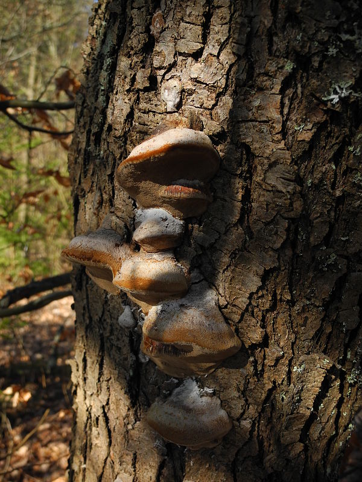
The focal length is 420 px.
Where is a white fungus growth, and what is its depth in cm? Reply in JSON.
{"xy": [171, 94], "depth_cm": 44.5}
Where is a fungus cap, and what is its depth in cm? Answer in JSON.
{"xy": [171, 172], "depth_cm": 42.3}
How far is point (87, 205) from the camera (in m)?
0.55
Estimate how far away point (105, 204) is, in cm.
52.2
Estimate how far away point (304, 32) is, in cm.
39.1
